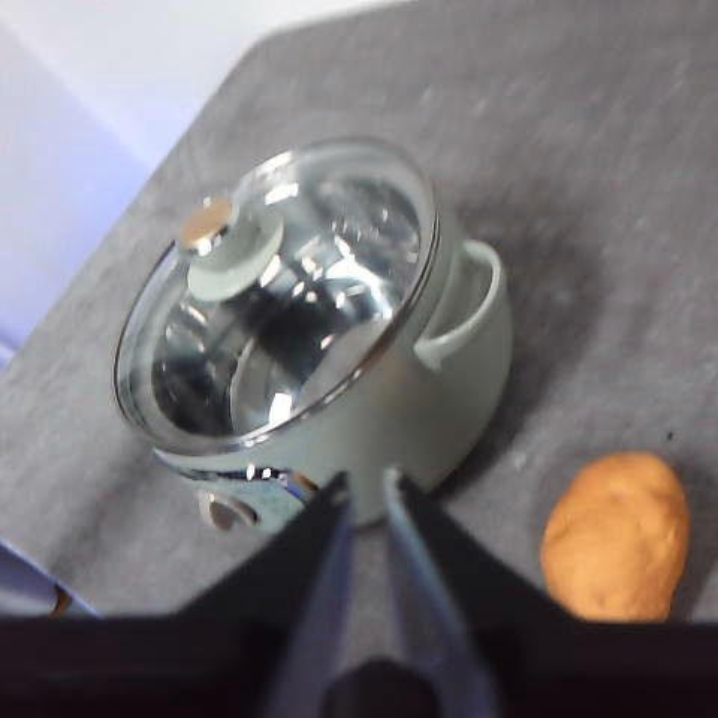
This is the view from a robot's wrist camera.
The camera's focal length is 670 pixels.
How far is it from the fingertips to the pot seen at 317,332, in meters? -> 0.389 m
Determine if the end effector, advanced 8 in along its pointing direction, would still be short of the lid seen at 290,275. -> Yes
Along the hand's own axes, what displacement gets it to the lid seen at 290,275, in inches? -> Left by 2.3 in, down by 2.1 in and forward by 14.7 in
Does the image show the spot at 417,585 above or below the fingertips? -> Below
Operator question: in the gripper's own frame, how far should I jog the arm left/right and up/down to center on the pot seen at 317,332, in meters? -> Left by 0.040 m and down by 0.098 m
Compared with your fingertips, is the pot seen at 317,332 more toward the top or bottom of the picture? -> Top
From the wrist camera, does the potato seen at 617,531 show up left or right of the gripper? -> Right
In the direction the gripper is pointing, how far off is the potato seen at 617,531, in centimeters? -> 14.6 cm
